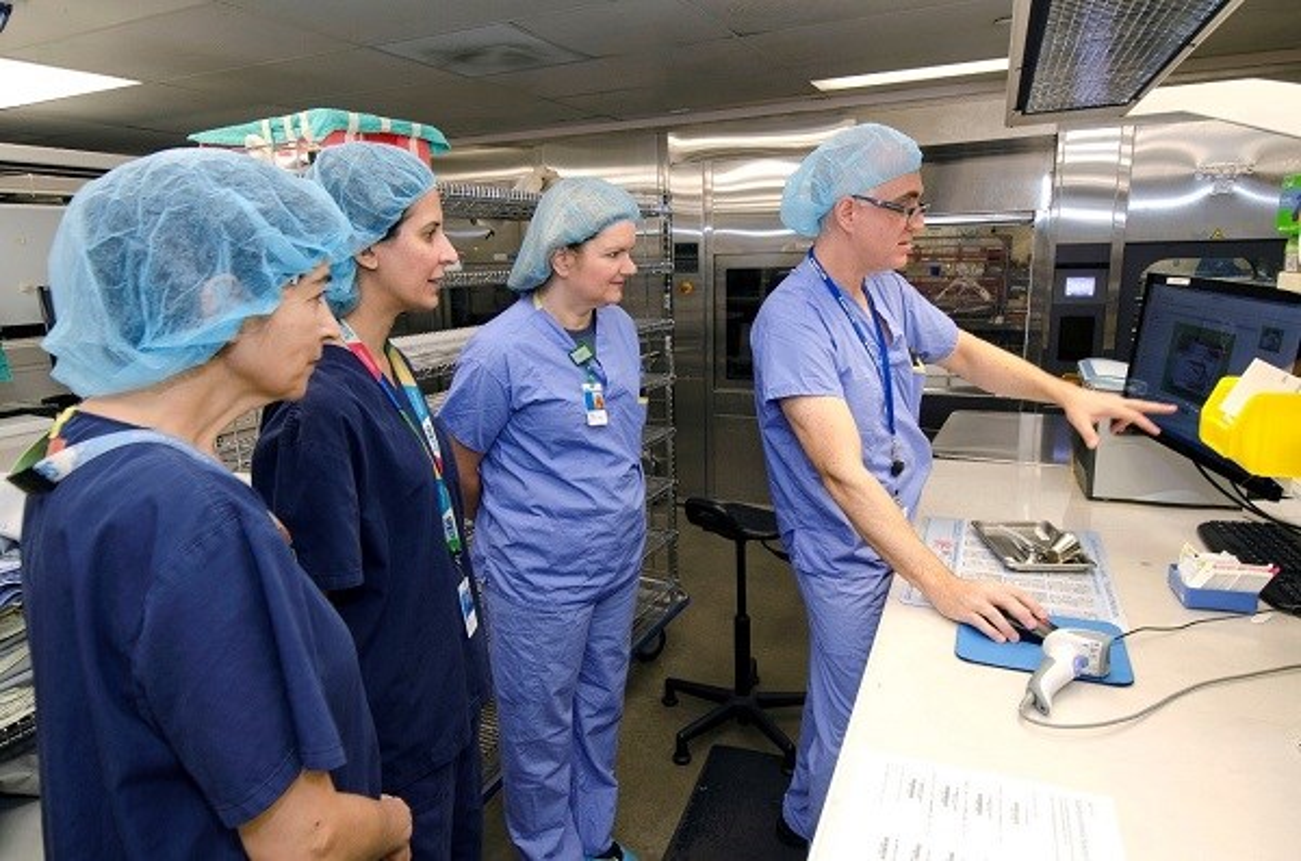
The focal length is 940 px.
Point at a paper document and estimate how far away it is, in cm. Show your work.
Location: (1033, 582)
Endpoints: (922, 538), (1119, 601)
Apparent span = √((1119 - 922)² + (601 - 538)²) = 207 px
True span ≈ 29.9 cm
Depth = focal length · true span / apparent span = 940 · 29.9 / 207 = 135.8 cm
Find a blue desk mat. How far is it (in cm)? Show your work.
Location: (1035, 653)
Endpoints: (957, 645), (1128, 656)
Apparent span = √((1128 - 957)² + (656 - 645)²) = 171 px
True span ≈ 21.1 cm
Depth = focal length · true span / apparent span = 940 · 21.1 / 171 = 116.0 cm
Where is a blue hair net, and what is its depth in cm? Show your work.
Location: (176, 263)
Endpoints: (44, 341), (313, 185)
Apparent span = √((313 - 44)² + (341 - 185)²) = 311 px
True span ≈ 28.8 cm
Depth = focal length · true span / apparent span = 940 · 28.8 / 311 = 87.0 cm
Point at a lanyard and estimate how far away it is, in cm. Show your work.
Location: (406, 419)
Endpoints: (343, 322), (458, 567)
Apparent span = √((458 - 343)² + (567 - 322)²) = 271 px
True span ≈ 38.9 cm
Depth = focal length · true span / apparent span = 940 · 38.9 / 271 = 134.9 cm
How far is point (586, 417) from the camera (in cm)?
169.9
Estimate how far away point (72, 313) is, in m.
0.872
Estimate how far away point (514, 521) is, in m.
1.683
